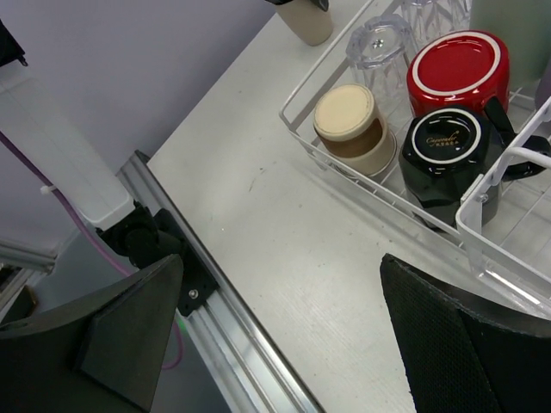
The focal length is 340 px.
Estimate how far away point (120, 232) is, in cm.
41.9
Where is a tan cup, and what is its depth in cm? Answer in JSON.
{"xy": [350, 126], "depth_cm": 32.1}
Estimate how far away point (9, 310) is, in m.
0.670
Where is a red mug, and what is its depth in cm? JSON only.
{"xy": [460, 69], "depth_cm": 28.8}
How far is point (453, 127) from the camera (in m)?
0.244
